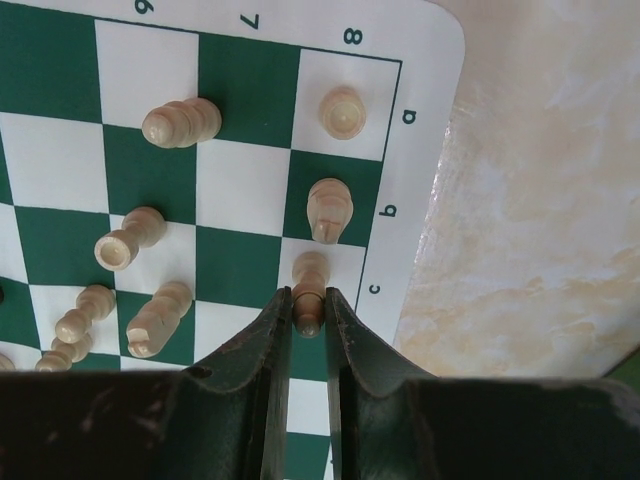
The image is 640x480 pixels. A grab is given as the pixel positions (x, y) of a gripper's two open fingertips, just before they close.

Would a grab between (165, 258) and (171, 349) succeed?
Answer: Yes

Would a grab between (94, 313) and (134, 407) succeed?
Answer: No

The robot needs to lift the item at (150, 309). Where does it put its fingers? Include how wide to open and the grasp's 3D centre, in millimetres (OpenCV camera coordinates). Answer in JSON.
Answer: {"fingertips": [[127, 281], [205, 328]], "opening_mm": 39, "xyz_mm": [-66, 27, 169]}

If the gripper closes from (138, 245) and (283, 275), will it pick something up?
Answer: No

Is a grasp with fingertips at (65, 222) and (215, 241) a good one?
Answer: Yes

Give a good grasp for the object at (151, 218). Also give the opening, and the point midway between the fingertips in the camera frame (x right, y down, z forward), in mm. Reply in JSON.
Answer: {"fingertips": [[97, 229], [183, 230]], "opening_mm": 35, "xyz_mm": [-73, -5, 158]}

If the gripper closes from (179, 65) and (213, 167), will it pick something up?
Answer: Yes

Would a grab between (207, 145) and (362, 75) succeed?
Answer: No

